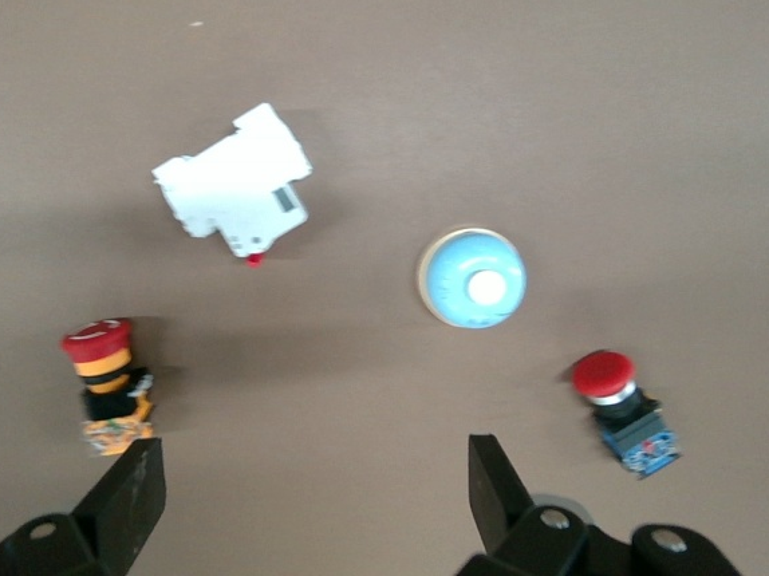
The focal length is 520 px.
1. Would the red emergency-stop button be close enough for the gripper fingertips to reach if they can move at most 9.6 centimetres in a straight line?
no
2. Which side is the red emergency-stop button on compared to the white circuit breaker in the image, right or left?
left
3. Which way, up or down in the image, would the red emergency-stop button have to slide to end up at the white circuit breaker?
up
